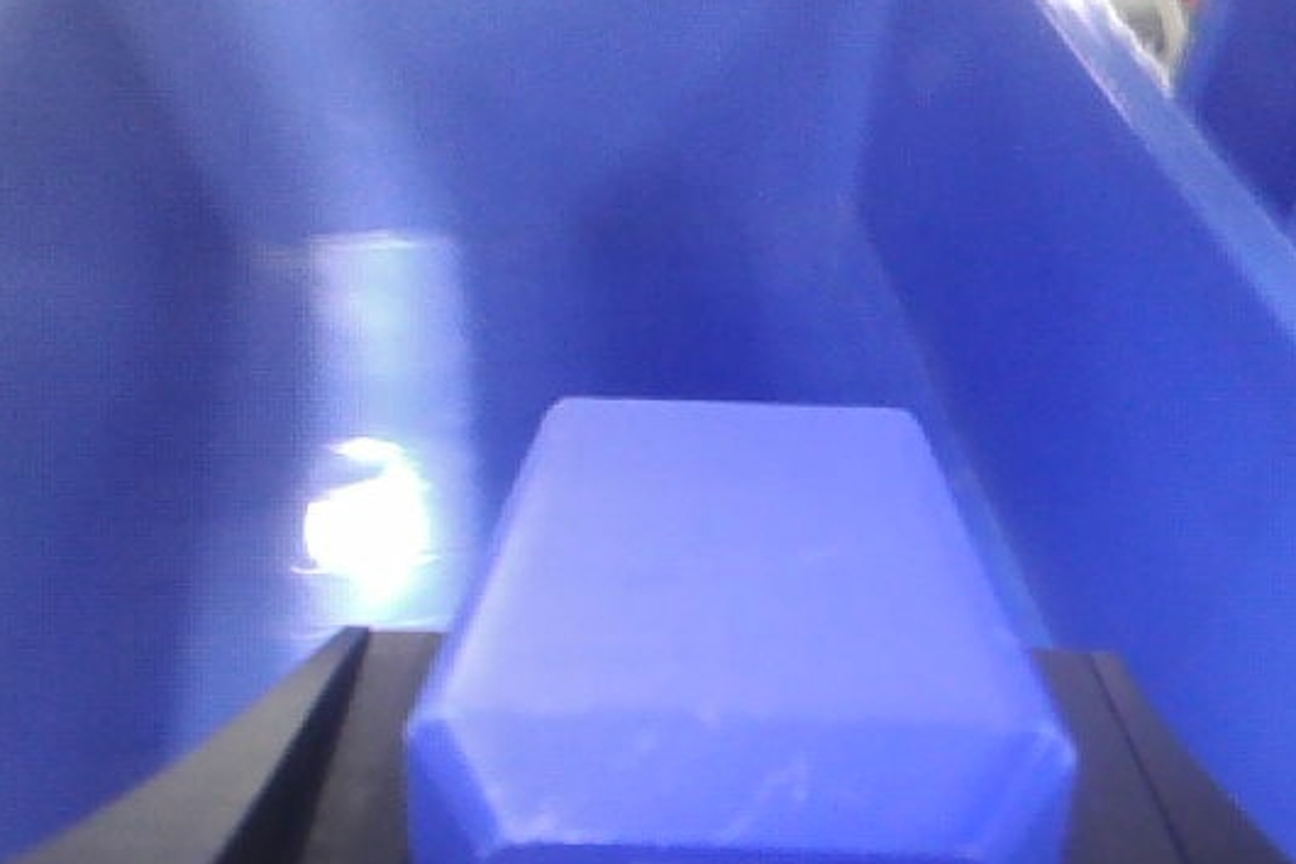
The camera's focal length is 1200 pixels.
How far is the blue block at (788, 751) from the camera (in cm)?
7.5
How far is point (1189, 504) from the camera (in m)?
0.327
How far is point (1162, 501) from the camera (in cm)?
33.9
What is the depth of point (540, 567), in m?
0.093
